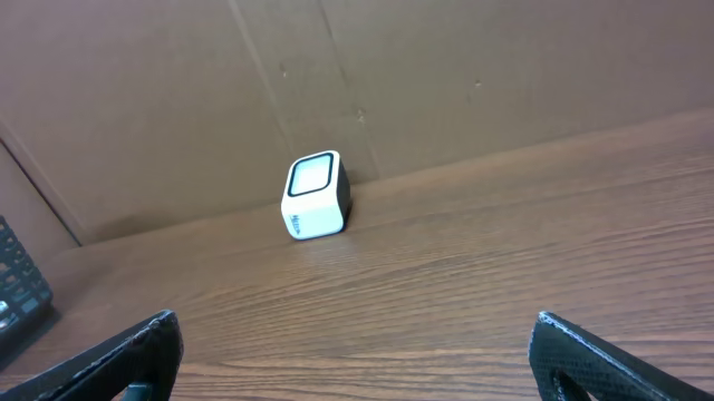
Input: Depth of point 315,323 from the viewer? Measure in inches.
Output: Its depth is about 14.9 in.
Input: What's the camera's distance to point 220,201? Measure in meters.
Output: The depth is 0.771 m.
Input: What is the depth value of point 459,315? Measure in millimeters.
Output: Roughly 324 mm from the viewpoint.
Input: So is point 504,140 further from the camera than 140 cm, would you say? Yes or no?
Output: No
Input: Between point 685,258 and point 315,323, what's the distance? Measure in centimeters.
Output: Close to 33.5 cm.
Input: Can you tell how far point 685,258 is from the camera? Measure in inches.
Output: It's about 11.7 in away.
